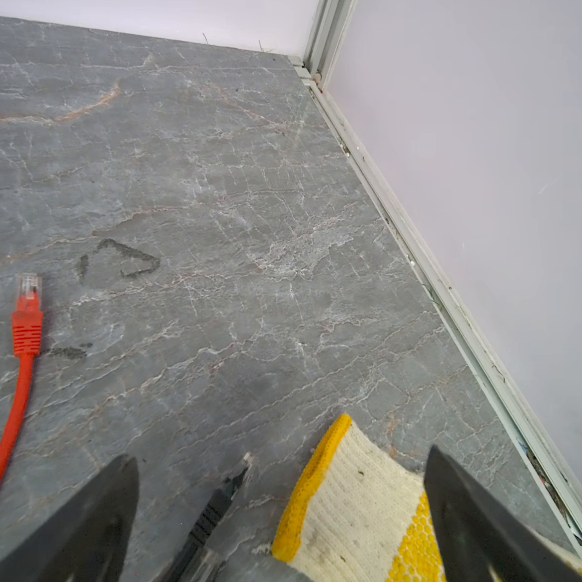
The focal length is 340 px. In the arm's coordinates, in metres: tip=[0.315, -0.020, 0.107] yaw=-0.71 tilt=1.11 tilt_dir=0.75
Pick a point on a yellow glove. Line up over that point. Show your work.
Yellow glove: at (358, 512)
Spot straight below the gripper: (235, 505)
Gap right in the picture: about 0.062 m
Gap up in the picture: about -0.003 m
Picture right, in the arm's axes = (cos(yaw), sin(yaw)) = (cos(-0.71), sin(-0.71)) = (0.758, -0.652)
Picture up, in the arm's axes = (-sin(yaw), cos(yaw)) = (0.652, 0.758)
Move = gap right * picture right + gap up * picture up = 0.062 * (0.758, -0.652) + (-0.003) * (0.652, 0.758) = (0.045, -0.043) m
New position = tip + move = (0.315, -0.020) + (0.045, -0.043) = (0.360, -0.063) m
Length of the move = sqrt(0.045^2 + (-0.043)^2) = 0.062 m
Lined up to begin with (within 0.02 m)? 0.062 >= 0.02, so no
